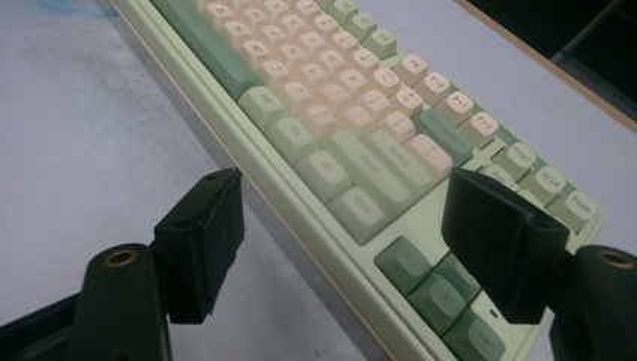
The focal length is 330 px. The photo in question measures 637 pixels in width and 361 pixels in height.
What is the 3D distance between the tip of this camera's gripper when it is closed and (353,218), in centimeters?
2.7

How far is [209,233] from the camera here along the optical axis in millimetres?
73

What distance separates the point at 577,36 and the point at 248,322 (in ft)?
5.53

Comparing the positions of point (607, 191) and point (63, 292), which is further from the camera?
point (607, 191)

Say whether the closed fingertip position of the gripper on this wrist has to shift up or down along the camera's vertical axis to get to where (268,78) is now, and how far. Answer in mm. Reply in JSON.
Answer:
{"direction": "up", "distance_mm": 60}

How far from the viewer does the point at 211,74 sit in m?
0.17

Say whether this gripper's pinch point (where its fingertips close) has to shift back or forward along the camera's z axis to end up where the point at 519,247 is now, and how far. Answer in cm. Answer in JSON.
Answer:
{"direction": "back", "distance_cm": 4.2}

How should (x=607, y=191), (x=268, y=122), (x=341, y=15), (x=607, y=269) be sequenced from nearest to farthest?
(x=607, y=269) → (x=268, y=122) → (x=341, y=15) → (x=607, y=191)

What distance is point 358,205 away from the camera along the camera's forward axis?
140mm

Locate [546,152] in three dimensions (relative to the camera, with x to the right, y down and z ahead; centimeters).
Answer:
(18.7, -2.3, 26.6)

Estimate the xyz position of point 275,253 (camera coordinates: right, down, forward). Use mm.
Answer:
(-19, 33, 147)

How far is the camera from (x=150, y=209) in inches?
5.57

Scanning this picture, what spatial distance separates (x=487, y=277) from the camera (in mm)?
81

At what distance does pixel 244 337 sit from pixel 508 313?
92 mm

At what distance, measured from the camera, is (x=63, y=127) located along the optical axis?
0.15 metres

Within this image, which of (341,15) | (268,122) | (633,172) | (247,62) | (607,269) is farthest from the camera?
(633,172)

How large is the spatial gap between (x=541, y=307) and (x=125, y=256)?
91mm

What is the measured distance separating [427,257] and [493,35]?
1.152 ft

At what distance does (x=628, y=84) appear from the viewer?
1.25m

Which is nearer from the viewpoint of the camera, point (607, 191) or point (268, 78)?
point (268, 78)

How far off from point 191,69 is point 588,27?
5.372ft

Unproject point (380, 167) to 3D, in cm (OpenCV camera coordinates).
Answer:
(3.0, -0.6, 15.5)

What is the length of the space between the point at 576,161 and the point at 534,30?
148.0 cm

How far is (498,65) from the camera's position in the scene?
0.34m

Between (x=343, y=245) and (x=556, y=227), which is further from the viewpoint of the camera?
(x=343, y=245)

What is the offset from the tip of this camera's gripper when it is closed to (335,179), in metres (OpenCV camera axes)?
(-0.001, -0.007, 0.032)

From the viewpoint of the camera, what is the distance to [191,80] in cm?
16.8
